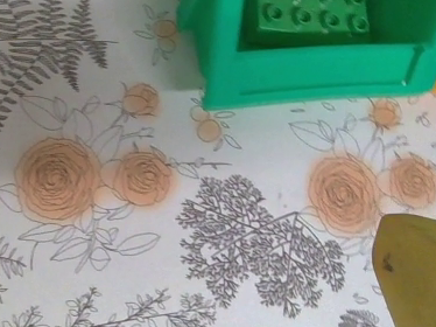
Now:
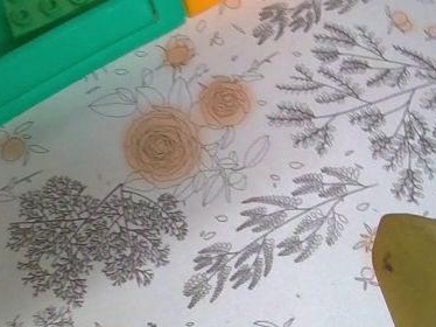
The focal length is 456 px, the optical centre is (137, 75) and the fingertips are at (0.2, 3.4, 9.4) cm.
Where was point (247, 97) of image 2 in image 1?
[435, 188]
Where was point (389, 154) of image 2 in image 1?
out of view
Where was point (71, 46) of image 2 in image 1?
[327, 69]
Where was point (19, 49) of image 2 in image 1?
[287, 51]
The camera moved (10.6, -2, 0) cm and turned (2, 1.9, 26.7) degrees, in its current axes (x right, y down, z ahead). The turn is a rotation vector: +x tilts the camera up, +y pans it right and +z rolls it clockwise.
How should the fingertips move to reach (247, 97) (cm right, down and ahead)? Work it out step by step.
Match in image 1: (435, 188)
Lens distortion: small
With the camera's turn undone = (435, 188) rotated by (-2, -1.9, -26.7) degrees = (437, 61)
Disparity in x = 437 - 247 = 190 px
Pixels from centre = 437 - 137 = 300 px
Depth = (focal length * move right - pixels from centre * move ahead) / disparity = (456 * 10.6 - 300 * 0) / 190 = (4833.6 - 0) / 190 = 4833.6 / 190 = 25.4 cm
Right of the camera = (x - centre x) * depth / focal length = (247 - 137) * 25.4 / 456 = 6.1 cm
Down from the camera = (y - centre y) * depth / focal length = (97 - 75) * 25.4 / 456 = 1.2 cm
From the fingertips = (right, down, depth) - fingertips = (6.1, 1.2, 25.4) - (0.2, 3.4, 9.4) = (5.9, -2.2, 16.0) cm
Between the fingers? no
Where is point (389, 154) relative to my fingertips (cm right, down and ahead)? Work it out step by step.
Match in image 1: out of view, so can't triangulate
Depth: about 23.5 cm
Right of the camera = (x - centre x) * depth / focal length = (389 - 137) * 23.5 / 456 = 13.0 cm
Down from the camera = (y - centre y) * depth / focal length = (154 - 75) * 23.5 / 456 = 4.1 cm
From the fingertips = (right, down, depth) - fingertips = (13.0, 4.1, 23.5) - (0.2, 3.4, 9.4) = (12.8, 0.7, 14.1) cm
Between the fingers? no
